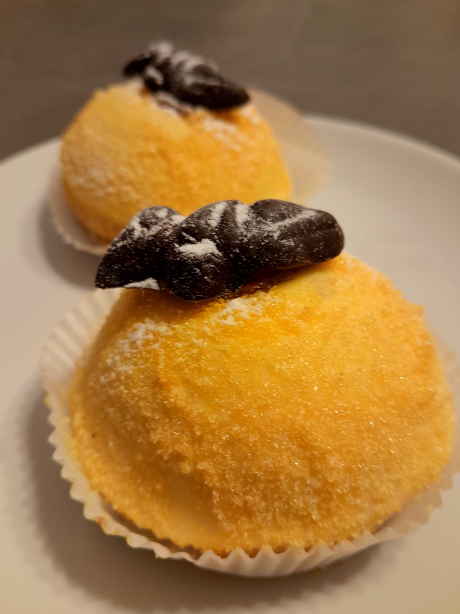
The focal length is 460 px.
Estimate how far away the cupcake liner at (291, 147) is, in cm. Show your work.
Edge pixels: (48, 207), (316, 136)
Real size ≈ 9.4 cm
Size in pixels = √((316 - 48)² + (207 - 136)²) = 277 px
Depth = focal length × real size / size in pixels = 460 × 9.4 / 277 = 15.6 cm
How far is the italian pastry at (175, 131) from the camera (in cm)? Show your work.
Edge pixels: (62, 185), (273, 134)
Real size ≈ 6.9 cm
Size in pixels = √((273 - 62)² + (185 - 134)²) = 217 px
Depth = focal length × real size / size in pixels = 460 × 6.9 / 217 = 14.6 cm
